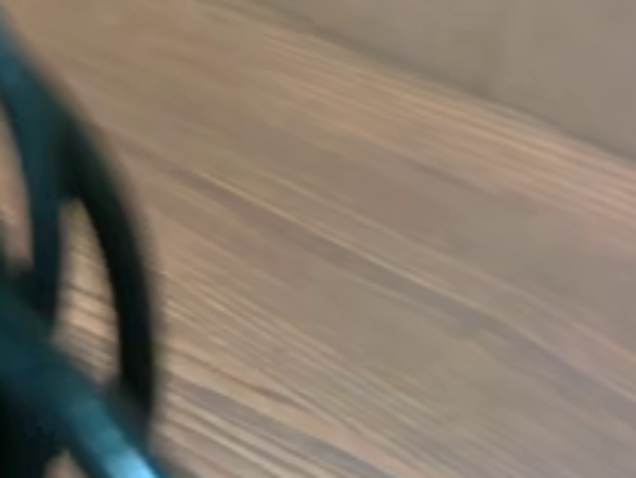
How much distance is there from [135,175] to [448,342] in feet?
0.609

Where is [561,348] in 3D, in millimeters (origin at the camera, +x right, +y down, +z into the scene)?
(107, 52, 493)

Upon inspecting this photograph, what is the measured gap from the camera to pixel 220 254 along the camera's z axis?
50.3 cm

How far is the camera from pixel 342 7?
648 millimetres

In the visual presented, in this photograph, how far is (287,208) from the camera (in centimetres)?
53.5

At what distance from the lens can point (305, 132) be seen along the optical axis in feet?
1.915

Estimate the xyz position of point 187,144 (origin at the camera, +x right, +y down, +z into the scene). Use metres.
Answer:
(-0.074, -0.053, 0.561)

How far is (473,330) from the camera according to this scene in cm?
49.3

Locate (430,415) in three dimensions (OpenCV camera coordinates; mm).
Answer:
(47, 78, 452)

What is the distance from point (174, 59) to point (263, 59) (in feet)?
0.178

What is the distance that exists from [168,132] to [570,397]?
9.94 inches

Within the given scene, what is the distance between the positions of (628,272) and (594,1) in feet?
0.466

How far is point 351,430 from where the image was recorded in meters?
0.438

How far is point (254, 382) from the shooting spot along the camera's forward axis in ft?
1.472

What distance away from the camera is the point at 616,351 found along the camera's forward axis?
497mm

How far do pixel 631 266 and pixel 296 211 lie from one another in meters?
0.164

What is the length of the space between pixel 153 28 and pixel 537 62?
8.94 inches

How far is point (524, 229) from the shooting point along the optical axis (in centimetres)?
54.8
